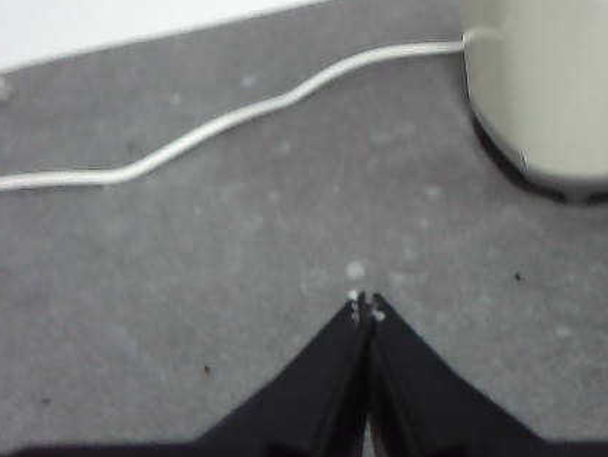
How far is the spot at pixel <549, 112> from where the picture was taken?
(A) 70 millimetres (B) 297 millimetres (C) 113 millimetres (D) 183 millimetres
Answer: (B) 297 millimetres
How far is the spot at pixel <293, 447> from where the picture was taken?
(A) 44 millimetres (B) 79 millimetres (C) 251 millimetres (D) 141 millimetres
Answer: (B) 79 millimetres
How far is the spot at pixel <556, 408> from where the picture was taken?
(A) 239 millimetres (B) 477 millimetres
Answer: (A) 239 millimetres
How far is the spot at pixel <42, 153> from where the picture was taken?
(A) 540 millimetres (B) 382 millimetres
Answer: (A) 540 millimetres
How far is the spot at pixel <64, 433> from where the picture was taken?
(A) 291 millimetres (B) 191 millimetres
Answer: (A) 291 millimetres
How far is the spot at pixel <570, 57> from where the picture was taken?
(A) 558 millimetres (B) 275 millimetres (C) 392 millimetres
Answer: (B) 275 millimetres
